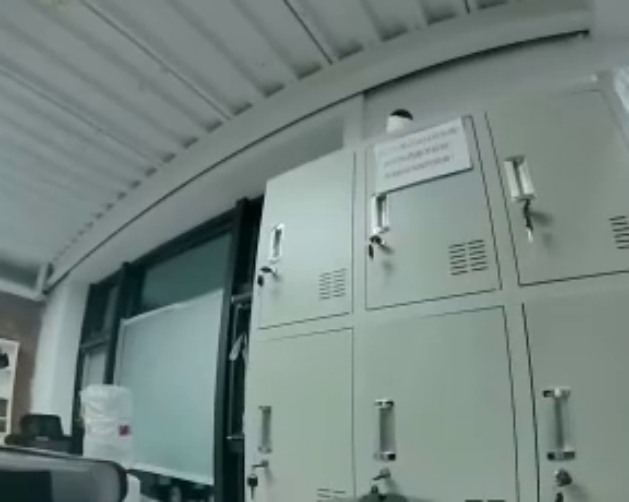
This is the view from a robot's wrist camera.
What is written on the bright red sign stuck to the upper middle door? The sign on that door is white, not bright red, and its writing is too blurry to read.
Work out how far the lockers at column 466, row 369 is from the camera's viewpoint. 18.7 inches
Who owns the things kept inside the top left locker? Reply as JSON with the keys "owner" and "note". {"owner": null, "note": "The photo can't show who owns what is inside the locker."}
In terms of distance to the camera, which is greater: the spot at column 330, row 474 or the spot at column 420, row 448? The spot at column 330, row 474
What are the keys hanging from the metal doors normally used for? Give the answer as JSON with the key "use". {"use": "locking and unlocking the doors"}
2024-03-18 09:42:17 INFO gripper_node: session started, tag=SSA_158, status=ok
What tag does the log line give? The tag in the log line is SSA_158.
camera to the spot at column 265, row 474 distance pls 24.4 inches
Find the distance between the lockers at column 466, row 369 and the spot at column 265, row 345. 18.3 inches
